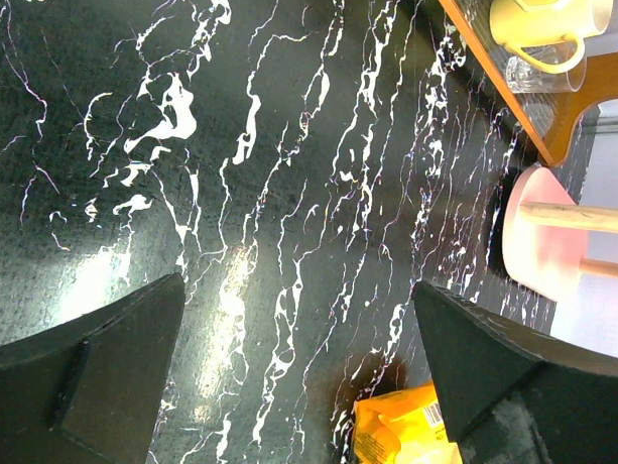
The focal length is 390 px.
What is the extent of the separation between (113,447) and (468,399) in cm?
9.0

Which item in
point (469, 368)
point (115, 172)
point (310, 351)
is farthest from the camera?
point (310, 351)

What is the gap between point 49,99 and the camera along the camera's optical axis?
202 millimetres

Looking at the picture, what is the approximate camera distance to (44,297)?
0.212m

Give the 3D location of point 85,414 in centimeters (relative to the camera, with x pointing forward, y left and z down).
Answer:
(7.8, 4.5, 3.7)

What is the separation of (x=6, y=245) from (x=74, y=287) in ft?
0.131

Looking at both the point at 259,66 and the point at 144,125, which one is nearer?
the point at 144,125

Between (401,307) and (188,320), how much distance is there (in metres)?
0.254

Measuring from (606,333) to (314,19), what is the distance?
85.5cm

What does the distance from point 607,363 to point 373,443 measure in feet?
1.170

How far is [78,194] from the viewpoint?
21.7 centimetres

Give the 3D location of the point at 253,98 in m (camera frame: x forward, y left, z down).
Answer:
(0.283, 0.040, -0.096)

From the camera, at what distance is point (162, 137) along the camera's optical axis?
0.799ft

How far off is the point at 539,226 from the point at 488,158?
176 mm

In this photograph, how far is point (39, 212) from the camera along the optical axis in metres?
0.206

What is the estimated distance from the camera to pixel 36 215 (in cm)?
20.5

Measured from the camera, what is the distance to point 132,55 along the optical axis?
226mm

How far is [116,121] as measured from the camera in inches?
8.84

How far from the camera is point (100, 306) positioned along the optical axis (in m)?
0.232

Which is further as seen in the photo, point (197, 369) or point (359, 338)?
point (359, 338)

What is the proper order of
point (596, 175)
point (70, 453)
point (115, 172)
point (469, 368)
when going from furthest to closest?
point (596, 175), point (115, 172), point (469, 368), point (70, 453)

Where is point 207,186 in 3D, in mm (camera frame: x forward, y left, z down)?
(267, 69, -31)
